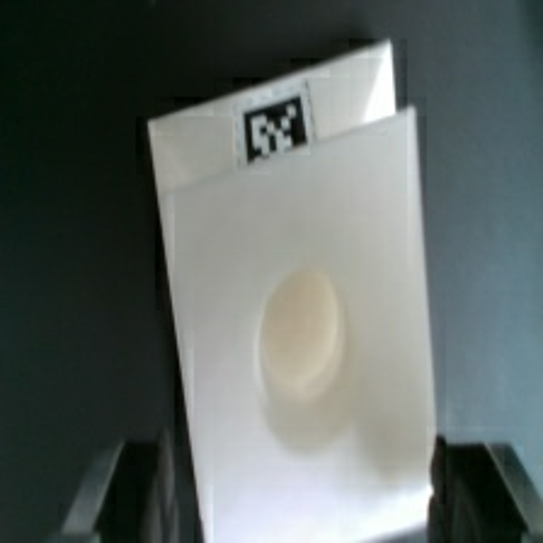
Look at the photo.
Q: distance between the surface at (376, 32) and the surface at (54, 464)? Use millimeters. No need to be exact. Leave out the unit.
164
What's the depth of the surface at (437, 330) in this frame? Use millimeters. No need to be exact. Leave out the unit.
162
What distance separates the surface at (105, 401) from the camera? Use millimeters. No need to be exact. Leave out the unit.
159
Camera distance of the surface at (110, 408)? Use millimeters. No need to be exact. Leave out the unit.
160
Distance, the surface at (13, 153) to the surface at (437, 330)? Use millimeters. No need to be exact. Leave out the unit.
175
